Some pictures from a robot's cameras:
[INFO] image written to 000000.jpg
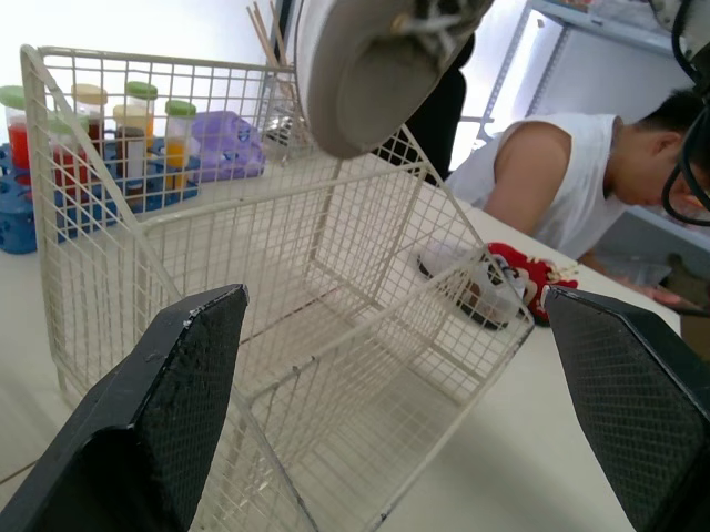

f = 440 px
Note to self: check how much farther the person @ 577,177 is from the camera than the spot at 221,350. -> In this image, the person @ 577,177 is behind the spot at 221,350 by roughly 0.834 meters.
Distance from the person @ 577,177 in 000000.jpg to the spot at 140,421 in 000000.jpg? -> The spot at 140,421 in 000000.jpg and the person @ 577,177 in 000000.jpg sit about 1.015 meters from each other.
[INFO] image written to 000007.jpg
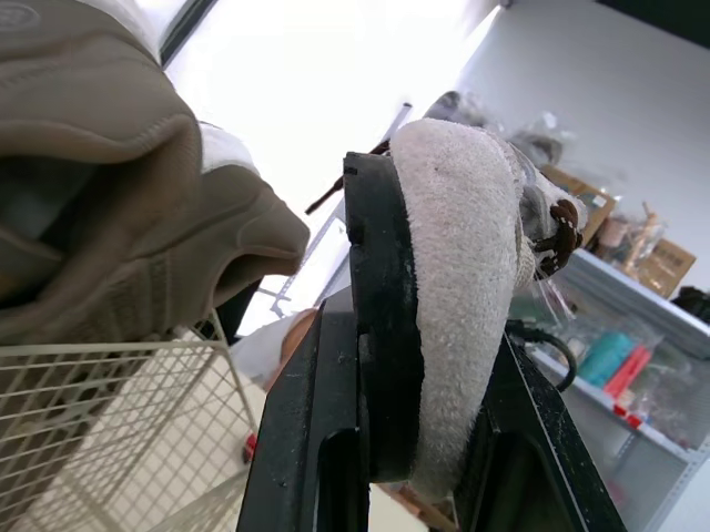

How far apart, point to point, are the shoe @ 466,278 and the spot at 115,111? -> Going straight from the shoe @ 466,278 to the spot at 115,111 covers 0.108 meters.
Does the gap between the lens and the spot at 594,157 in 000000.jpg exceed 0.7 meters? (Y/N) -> Y
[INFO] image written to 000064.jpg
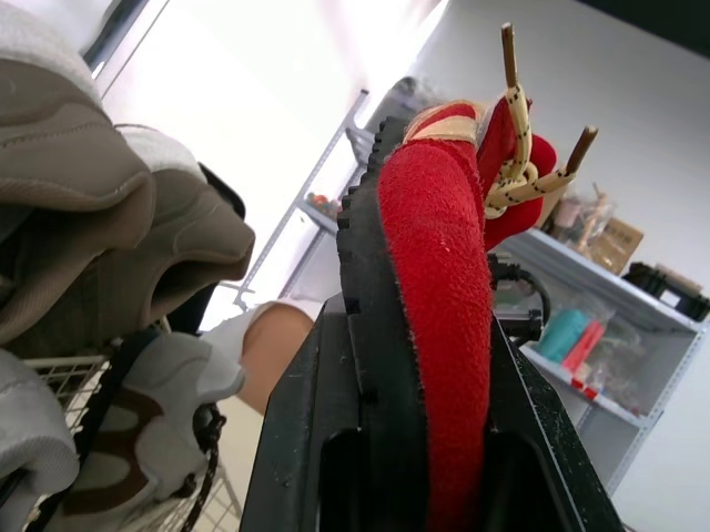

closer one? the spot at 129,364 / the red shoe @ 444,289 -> Between the spot at 129,364 and the red shoe @ 444,289, the one that comes first in depth is the red shoe @ 444,289.
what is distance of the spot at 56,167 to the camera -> The z-distance from the camera to the spot at 56,167 is 0.140 meters.
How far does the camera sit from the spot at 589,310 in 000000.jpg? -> The z-distance from the camera to the spot at 589,310 in 000000.jpg is 0.083 meters.
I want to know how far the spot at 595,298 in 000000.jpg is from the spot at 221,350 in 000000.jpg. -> The spot at 595,298 in 000000.jpg and the spot at 221,350 in 000000.jpg sit about 0.073 meters from each other.
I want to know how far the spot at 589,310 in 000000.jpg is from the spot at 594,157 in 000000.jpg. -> The straight-line distance between the spot at 589,310 in 000000.jpg and the spot at 594,157 in 000000.jpg is 0.986 meters.
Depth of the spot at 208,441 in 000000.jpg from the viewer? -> The image puts the spot at 208,441 in 000000.jpg at a depth of 0.077 meters.
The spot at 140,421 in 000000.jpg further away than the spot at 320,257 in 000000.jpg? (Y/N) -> N
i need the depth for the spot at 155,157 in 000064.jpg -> The distance between the lens and the spot at 155,157 in 000064.jpg is 0.244 meters.
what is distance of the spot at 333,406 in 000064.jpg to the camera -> Along the camera's viewing axis, the spot at 333,406 in 000064.jpg is 0.060 meters out.
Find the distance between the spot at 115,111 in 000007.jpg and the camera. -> The depth at the spot at 115,111 in 000007.jpg is 0.118 meters.
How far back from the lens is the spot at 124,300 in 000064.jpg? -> The camera sees the spot at 124,300 in 000064.jpg at a depth of 0.223 meters.
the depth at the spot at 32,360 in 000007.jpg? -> The camera sees the spot at 32,360 in 000007.jpg at a depth of 0.167 meters.
